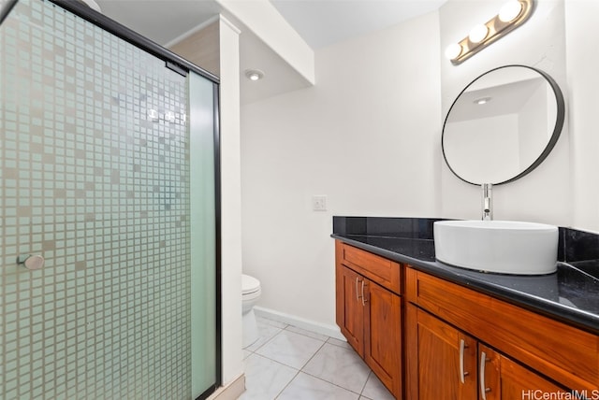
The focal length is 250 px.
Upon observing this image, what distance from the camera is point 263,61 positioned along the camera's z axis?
1662 millimetres

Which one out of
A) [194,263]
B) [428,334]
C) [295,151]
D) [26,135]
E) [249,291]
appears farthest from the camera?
[295,151]

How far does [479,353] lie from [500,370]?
0.06 metres

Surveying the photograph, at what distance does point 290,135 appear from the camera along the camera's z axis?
2100mm

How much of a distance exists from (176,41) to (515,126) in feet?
6.19

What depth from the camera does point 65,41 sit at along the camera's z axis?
0.79 m

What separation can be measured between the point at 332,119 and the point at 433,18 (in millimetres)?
866

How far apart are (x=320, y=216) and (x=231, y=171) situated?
2.86ft

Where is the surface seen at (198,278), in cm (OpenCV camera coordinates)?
(-48, 38, 119)

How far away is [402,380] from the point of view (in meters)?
1.11

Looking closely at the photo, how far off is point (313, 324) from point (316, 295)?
0.75ft

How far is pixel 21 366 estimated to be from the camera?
0.70 m

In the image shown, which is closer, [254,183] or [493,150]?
[493,150]

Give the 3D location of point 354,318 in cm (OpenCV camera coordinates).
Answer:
(33, 72, 151)

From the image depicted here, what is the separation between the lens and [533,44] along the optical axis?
46.3 inches

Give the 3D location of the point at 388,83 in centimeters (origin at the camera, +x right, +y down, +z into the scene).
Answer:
(62, -80, 172)

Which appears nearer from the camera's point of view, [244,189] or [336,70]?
[336,70]

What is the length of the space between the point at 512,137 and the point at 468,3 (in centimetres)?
83

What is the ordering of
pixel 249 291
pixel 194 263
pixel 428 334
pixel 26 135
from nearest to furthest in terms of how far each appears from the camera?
pixel 26 135 → pixel 428 334 → pixel 194 263 → pixel 249 291

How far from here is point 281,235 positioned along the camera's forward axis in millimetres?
2145

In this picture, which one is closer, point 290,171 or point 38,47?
point 38,47

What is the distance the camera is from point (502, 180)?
1266 millimetres

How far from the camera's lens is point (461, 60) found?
1445 millimetres
